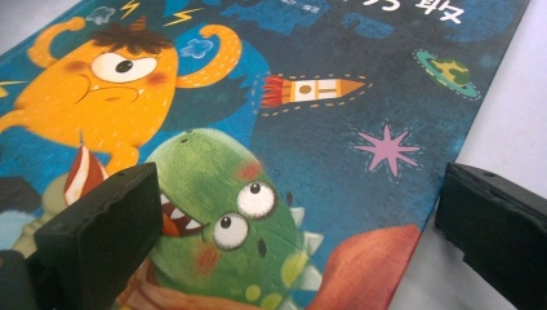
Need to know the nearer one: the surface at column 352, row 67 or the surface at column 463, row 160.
Going with the surface at column 463, row 160.
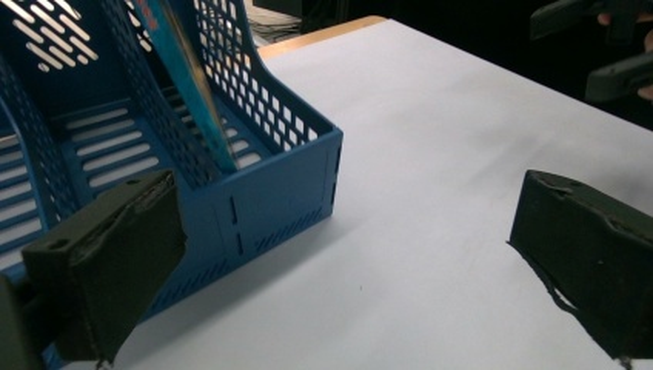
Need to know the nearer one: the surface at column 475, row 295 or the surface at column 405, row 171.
Going with the surface at column 475, row 295.
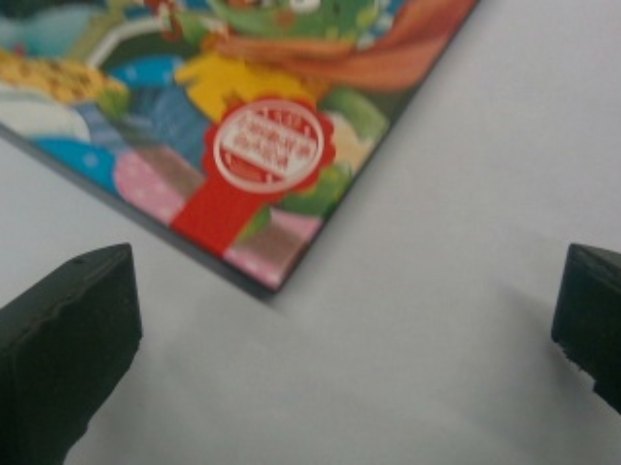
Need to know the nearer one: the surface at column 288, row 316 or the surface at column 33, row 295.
Going with the surface at column 33, row 295.
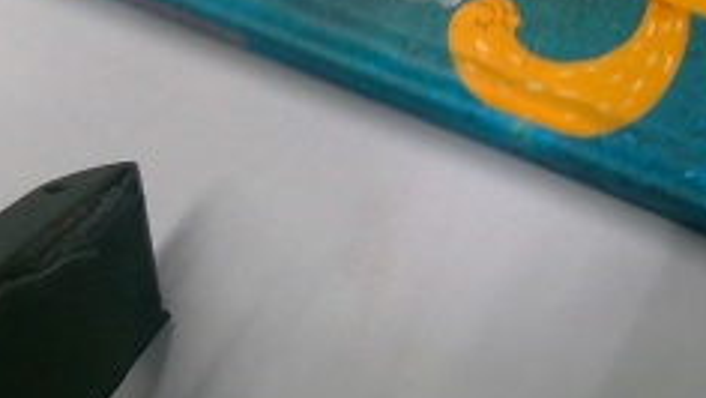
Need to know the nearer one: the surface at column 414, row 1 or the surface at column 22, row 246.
Going with the surface at column 22, row 246.
